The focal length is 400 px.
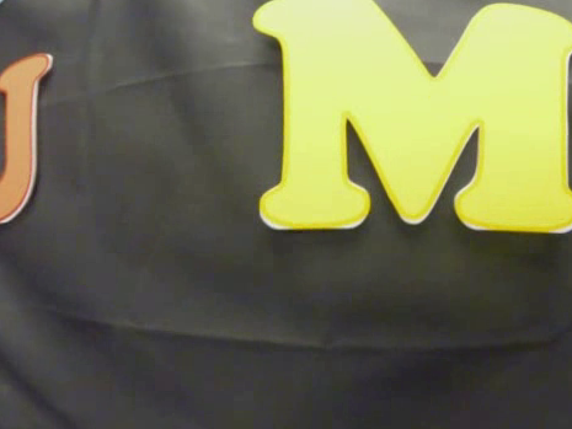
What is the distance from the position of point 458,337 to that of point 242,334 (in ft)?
0.922

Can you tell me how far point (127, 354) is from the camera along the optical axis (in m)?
0.542

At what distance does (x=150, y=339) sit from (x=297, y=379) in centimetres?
22.2

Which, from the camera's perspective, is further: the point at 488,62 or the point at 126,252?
the point at 126,252

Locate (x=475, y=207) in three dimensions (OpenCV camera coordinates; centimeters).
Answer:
(20.3, -1.6, 39.7)

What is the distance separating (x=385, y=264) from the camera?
0.439 meters

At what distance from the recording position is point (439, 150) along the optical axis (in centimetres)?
39.3

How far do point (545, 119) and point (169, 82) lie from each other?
43.0cm

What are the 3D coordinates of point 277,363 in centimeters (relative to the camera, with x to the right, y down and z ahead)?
(-1.6, 22.6, 49.6)

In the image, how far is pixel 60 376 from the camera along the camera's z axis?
0.587 m

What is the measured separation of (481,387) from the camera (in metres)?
0.459

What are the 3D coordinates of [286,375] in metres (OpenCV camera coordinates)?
(-0.005, 0.249, 0.500)

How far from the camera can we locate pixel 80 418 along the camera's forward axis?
0.611m

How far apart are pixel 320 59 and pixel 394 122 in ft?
0.369

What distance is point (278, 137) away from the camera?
0.430m

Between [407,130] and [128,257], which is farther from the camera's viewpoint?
[128,257]

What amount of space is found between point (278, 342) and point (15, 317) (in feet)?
1.632

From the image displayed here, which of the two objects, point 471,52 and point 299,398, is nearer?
point 471,52

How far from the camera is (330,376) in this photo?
19.22 inches

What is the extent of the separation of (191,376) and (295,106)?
1.464 ft

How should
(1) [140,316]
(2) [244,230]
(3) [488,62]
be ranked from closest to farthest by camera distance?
(3) [488,62] → (2) [244,230] → (1) [140,316]

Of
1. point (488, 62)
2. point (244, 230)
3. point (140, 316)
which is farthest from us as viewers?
point (140, 316)

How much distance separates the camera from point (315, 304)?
0.466 metres
